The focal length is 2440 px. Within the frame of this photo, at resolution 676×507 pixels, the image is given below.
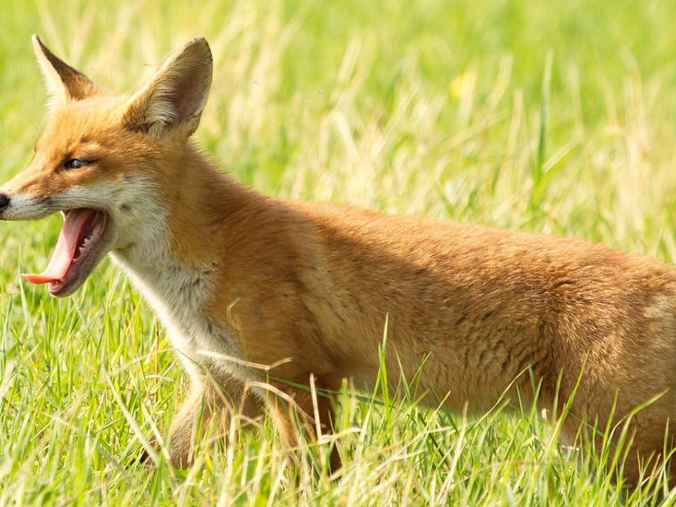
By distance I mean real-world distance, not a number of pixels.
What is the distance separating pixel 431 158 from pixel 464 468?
4883 millimetres

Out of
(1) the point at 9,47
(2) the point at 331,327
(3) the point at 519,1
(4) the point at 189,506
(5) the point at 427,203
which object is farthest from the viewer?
(3) the point at 519,1

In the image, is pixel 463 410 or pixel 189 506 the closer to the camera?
pixel 189 506

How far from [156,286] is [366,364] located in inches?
30.0

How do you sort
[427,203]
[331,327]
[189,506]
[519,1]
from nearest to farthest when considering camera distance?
[189,506] < [331,327] < [427,203] < [519,1]

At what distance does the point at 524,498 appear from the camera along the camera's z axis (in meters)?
7.33

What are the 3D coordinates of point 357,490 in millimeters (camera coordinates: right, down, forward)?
(54, 653, 6706)

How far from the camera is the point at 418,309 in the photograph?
8.23 m

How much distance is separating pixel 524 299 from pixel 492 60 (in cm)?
856

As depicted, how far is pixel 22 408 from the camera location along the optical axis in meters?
7.43

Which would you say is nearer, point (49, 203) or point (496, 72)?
point (49, 203)

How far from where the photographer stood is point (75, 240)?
808 centimetres

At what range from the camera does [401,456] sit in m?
6.91

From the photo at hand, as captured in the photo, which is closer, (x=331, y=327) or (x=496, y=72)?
(x=331, y=327)

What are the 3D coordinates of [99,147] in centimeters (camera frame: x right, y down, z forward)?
(-79, -35, 805)

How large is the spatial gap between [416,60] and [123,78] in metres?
2.25

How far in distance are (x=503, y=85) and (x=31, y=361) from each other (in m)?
5.94

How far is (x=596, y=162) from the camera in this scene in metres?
13.4

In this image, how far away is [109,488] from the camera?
697cm

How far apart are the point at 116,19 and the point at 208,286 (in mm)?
6690

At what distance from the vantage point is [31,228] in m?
10.5

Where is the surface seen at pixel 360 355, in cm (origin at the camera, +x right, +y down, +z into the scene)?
(8, 35, 829)

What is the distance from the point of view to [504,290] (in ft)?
26.9
